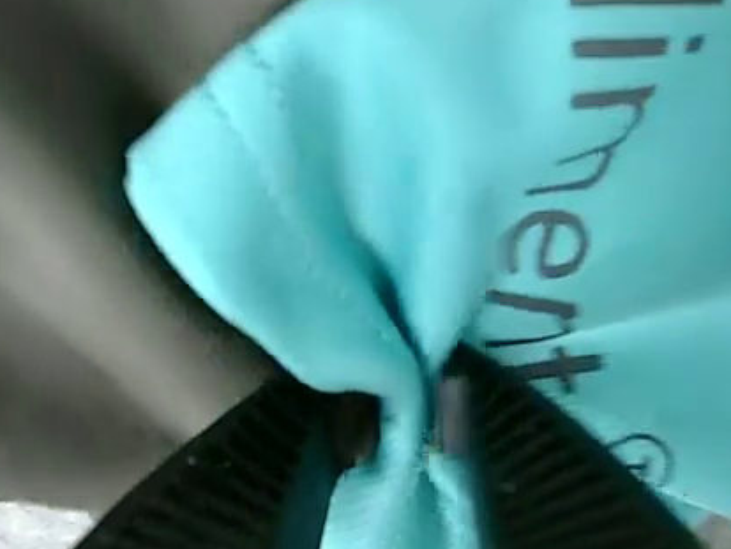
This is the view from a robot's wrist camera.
Input: For the surface at (581,173) and the surface at (203,352), whose distance to the camera is larger?
Output: the surface at (203,352)
Input: Is the surface at (664,106) located more distant from the camera compared to the surface at (534,357)? True or false?
Output: false
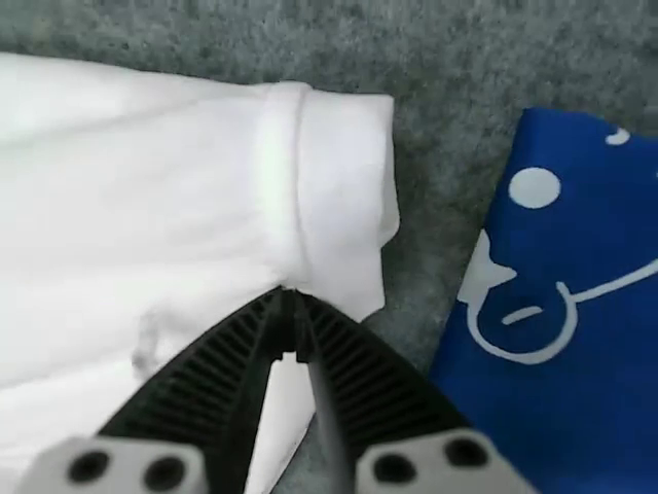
Input: For the surface at (212,453) and the surface at (602,209), whose distance to the camera is larger?
Output: the surface at (602,209)
